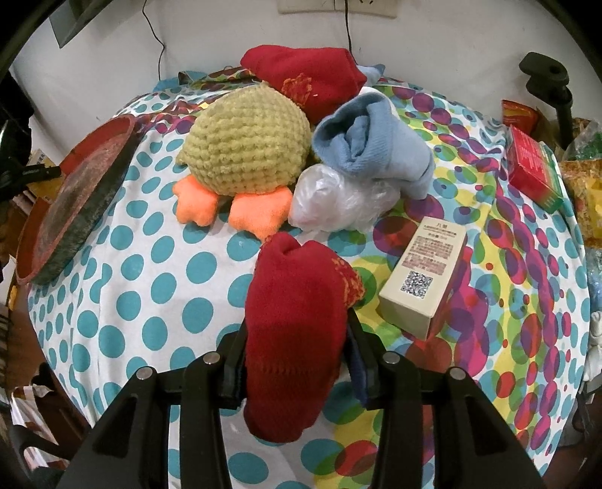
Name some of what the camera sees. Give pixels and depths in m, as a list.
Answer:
- table (150,301): 0.145 m
- dotted counter (150,263): 0.160 m
- red sock (297,323): 0.080 m
- toy duck (245,150): 0.120 m

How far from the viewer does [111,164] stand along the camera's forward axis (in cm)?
18.0

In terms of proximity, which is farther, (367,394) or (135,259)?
(135,259)

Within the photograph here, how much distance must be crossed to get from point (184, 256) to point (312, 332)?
12.4cm

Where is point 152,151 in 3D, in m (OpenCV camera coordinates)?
(-0.192, -0.135, 0.234)

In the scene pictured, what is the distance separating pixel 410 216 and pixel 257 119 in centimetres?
12.3

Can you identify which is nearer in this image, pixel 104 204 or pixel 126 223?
pixel 126 223

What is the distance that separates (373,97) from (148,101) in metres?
0.446

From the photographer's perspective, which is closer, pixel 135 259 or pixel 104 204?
pixel 135 259

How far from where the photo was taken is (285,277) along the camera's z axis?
8.7 cm

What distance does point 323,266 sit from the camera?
0.309 feet

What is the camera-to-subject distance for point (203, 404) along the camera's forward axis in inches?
2.12

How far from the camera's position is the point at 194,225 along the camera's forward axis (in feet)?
0.561

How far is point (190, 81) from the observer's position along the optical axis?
32.2cm

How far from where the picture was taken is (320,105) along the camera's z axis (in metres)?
0.147

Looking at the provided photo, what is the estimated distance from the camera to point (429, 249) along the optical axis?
10.9cm

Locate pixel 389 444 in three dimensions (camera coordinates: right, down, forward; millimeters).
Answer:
(23, 48, 41)

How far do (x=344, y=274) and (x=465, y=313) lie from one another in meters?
0.092
